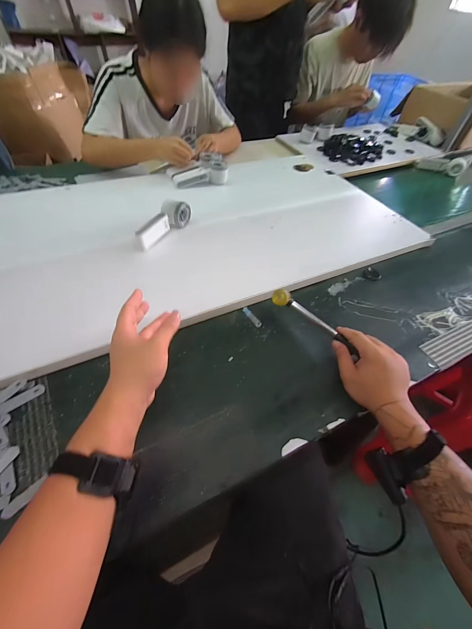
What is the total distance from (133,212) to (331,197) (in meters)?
0.592

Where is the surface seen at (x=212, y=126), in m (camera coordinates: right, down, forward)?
(-0.087, -0.702, 1.024)

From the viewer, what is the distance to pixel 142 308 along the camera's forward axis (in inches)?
16.88

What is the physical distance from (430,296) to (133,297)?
61.9 centimetres

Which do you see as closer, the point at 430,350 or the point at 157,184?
the point at 430,350

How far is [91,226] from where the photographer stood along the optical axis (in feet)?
2.063

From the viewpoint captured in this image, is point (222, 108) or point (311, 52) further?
point (311, 52)

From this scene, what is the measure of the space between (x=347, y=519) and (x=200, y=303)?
88.2 centimetres

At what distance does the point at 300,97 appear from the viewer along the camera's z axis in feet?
4.229

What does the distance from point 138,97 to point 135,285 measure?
0.651 metres

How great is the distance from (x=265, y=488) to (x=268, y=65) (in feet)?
4.492

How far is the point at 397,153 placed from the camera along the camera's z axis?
3.601 feet

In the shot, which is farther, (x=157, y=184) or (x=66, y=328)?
(x=157, y=184)

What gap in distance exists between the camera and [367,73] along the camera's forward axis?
1.301 metres

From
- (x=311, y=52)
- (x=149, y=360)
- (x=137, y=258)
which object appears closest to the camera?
(x=149, y=360)

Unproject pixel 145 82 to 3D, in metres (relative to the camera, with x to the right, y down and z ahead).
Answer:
(-0.282, -0.722, 0.852)

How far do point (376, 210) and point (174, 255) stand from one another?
1.933 feet

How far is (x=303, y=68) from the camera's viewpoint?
1218 mm

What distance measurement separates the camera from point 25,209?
66.5 centimetres

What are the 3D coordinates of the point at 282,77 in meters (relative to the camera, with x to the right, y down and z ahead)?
(0.186, -0.939, 1.088)

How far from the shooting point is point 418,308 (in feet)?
1.930

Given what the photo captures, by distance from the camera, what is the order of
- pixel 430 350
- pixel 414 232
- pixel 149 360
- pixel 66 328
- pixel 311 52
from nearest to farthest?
1. pixel 149 360
2. pixel 430 350
3. pixel 66 328
4. pixel 414 232
5. pixel 311 52

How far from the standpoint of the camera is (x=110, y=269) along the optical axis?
2.080ft
